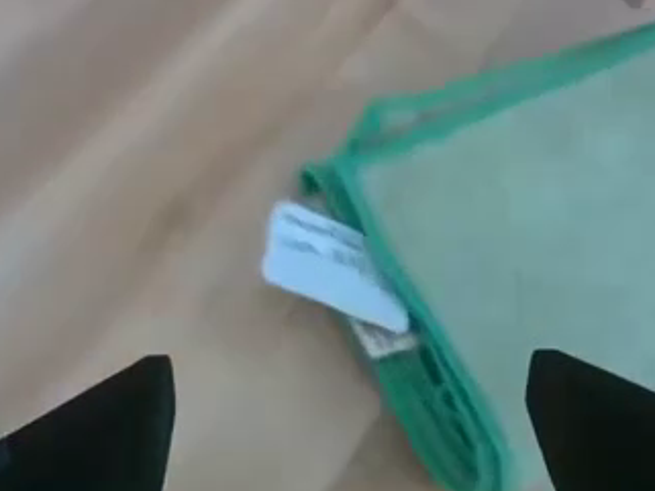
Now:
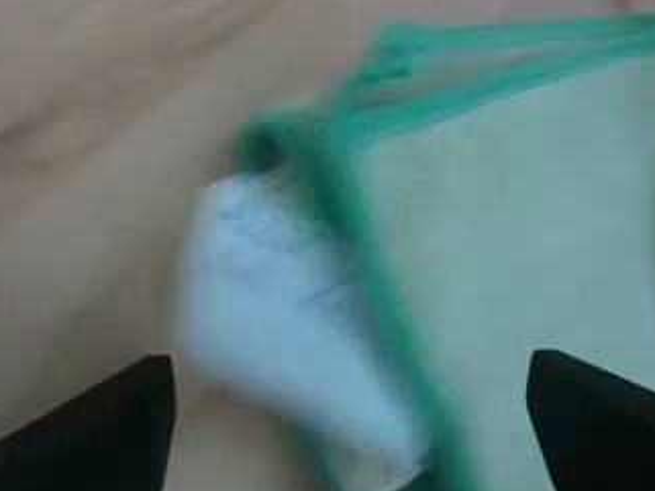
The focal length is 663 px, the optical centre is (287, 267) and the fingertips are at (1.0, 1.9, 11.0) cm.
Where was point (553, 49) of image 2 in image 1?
[512, 86]
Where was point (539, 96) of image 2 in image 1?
[506, 118]
